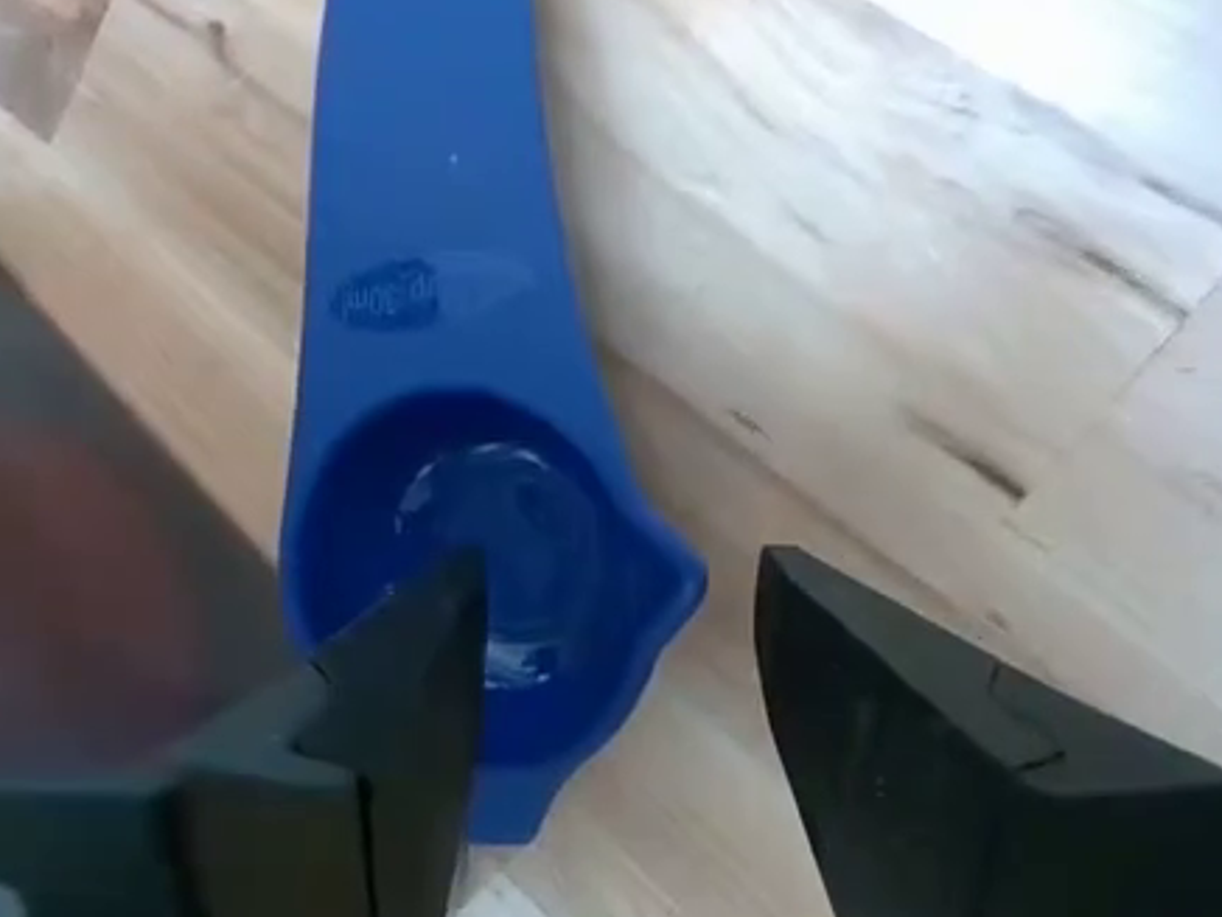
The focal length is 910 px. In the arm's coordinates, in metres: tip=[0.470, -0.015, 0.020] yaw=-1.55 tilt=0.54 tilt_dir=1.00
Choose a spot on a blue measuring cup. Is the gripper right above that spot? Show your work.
Blue measuring cup: at (449, 455)
Going straight down, the gripper lands at: (653, 576)
Offset right in the picture ≈ -0.034 m
Offset up in the picture ≈ 0.015 m
Picture right, in the arm's axes = (cos(yaw), sin(yaw)) = (cos(-1.55), sin(-1.55)) = (0.021, -1.000)
Picture up, in the arm's axes = (-sin(yaw), cos(yaw)) = (1.000, 0.021)
Move = offset right * picture right + offset up * picture up = -0.034 * (0.021, -1.000) + 0.015 * (1.000, 0.021) = (0.014, 0.034) m
New position = tip + move = (0.470, -0.015) + (0.014, 0.034) = (0.484, 0.019) m
Distance to move = sqrt(0.014^2 + 0.034^2) = 0.037 m
Lined up (within 0.02 m)? 0.037 >= 0.02, so no
